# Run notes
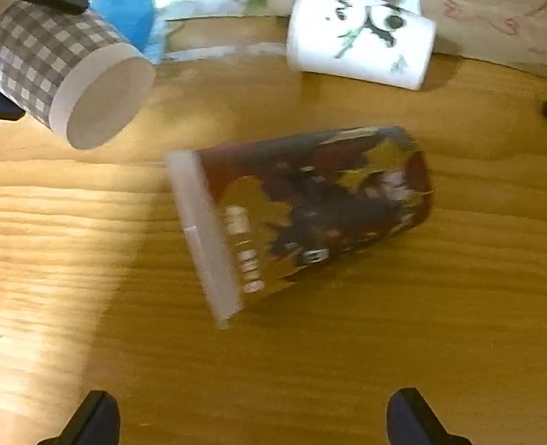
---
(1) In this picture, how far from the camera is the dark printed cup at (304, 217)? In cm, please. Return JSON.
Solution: {"answer_cm": 17.0}
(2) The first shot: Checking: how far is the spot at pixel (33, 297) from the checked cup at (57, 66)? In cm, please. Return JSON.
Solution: {"answer_cm": 16.6}
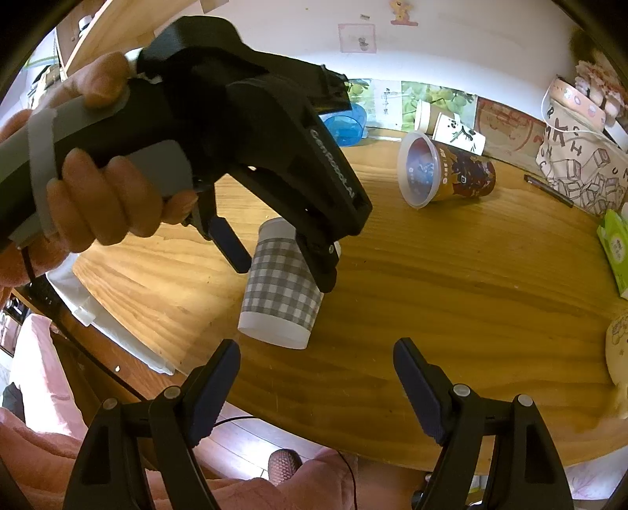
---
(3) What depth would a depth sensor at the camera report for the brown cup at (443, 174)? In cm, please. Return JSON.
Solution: {"answer_cm": 20.3}
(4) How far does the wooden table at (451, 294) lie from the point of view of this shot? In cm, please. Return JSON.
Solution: {"answer_cm": 19.5}
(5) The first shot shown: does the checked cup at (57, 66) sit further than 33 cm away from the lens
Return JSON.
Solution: {"answer": false}
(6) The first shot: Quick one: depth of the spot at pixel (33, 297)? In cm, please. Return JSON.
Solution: {"answer_cm": 24.7}
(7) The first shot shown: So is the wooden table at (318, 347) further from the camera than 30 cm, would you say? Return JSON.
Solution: {"answer": false}
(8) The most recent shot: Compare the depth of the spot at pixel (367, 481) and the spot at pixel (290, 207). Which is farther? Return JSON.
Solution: {"answer": "spot at pixel (367, 481)"}
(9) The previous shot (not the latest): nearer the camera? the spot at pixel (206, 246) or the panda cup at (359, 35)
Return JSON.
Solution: {"answer": "spot at pixel (206, 246)"}
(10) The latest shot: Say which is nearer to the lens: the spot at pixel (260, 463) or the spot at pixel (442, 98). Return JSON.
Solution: {"answer": "spot at pixel (442, 98)"}
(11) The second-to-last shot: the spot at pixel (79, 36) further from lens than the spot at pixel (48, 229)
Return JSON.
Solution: {"answer": false}
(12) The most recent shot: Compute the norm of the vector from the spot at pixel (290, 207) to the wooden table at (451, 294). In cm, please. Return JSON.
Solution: {"answer_cm": 16.4}
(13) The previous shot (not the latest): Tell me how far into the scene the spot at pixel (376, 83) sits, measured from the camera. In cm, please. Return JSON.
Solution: {"answer_cm": 28.5}
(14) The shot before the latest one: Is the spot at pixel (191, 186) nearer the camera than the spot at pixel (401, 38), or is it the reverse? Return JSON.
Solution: {"answer": "spot at pixel (191, 186)"}
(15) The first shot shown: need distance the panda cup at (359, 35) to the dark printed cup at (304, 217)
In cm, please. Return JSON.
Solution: {"answer_cm": 13.8}
